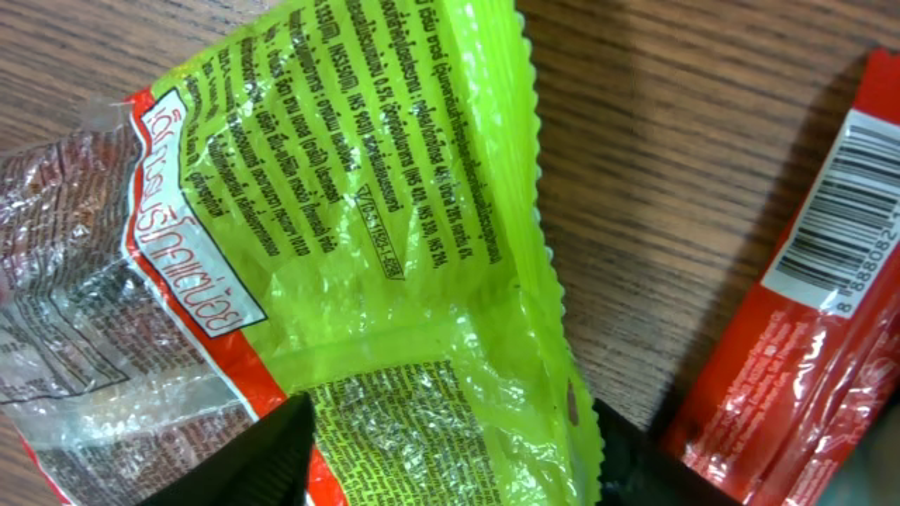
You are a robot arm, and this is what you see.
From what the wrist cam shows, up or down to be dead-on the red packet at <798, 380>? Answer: up
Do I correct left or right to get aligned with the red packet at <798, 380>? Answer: right
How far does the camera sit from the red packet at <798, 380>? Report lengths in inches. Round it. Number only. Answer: 3
